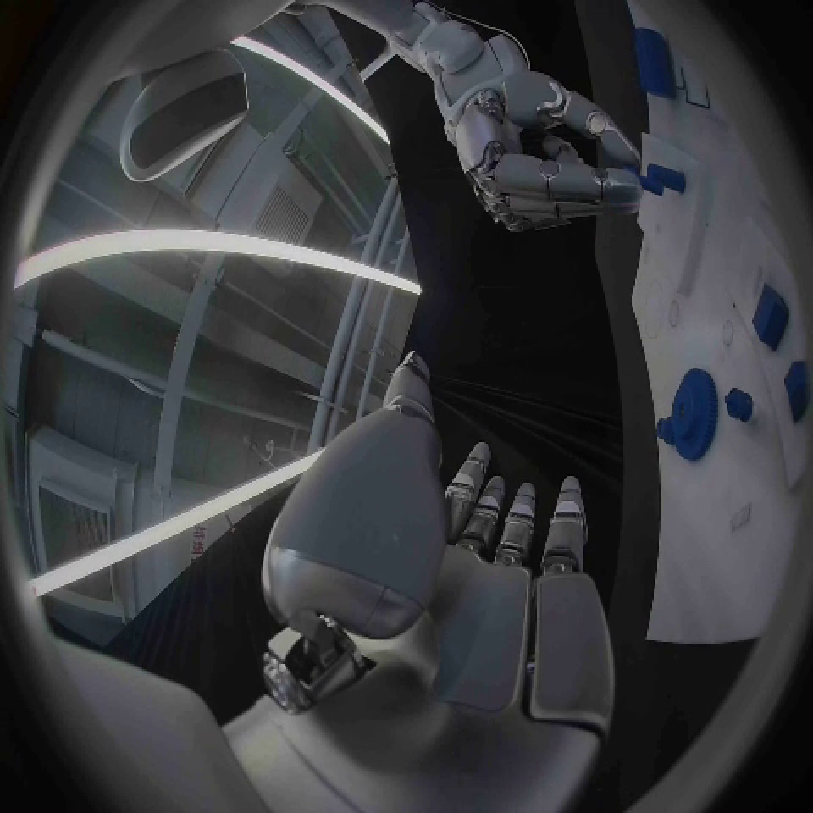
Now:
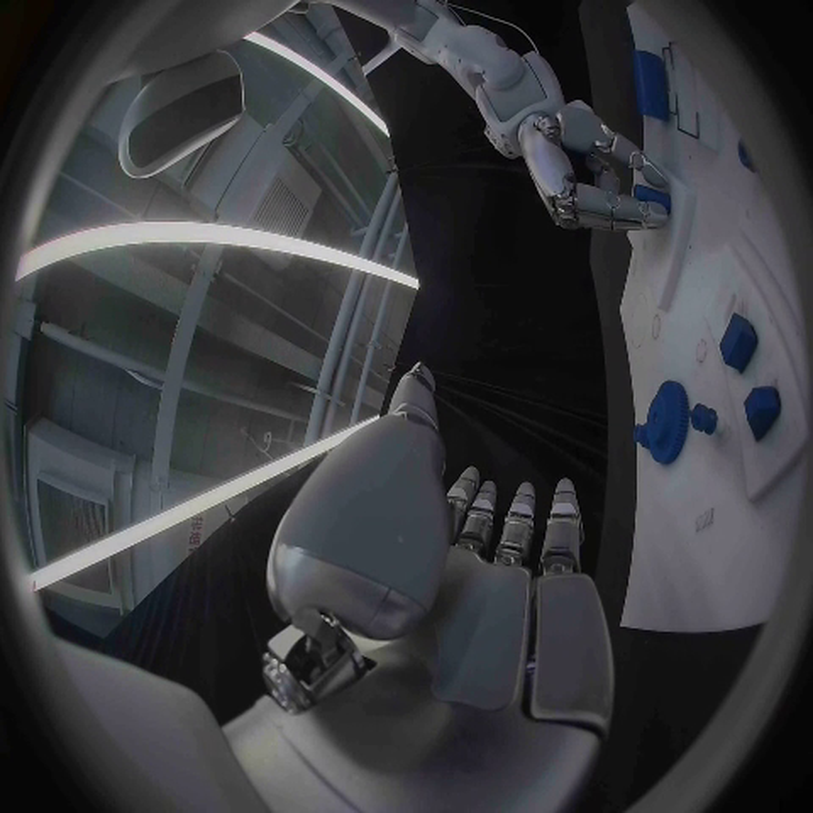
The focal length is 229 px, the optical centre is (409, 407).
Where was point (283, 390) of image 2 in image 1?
[286, 398]
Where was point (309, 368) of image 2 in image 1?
[311, 376]
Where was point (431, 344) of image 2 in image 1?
[432, 348]
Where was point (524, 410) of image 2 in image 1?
[529, 413]
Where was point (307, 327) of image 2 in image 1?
[309, 335]
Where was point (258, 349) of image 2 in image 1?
[260, 358]
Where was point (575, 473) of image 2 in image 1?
[582, 474]
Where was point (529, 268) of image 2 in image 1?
[531, 269]
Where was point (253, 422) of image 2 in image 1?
[255, 431]
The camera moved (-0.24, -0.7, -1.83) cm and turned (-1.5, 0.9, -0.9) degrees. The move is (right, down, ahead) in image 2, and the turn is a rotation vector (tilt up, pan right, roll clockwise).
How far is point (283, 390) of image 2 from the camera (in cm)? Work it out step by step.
Match in image 1: (286, 398)
Lens distortion: too large to triangulate
Depth by eye ~ 212.4 cm
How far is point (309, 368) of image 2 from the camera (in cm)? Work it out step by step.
Match in image 1: (311, 376)
Lens distortion: small
Corrected for the turn = (311, 376) rotated by (1.5, -0.9, 0.9) degrees = (307, 368)
Parallax in x = 307 - 309 = -2 px, too small to triangulate
Depth by eye ~ 225.0 cm
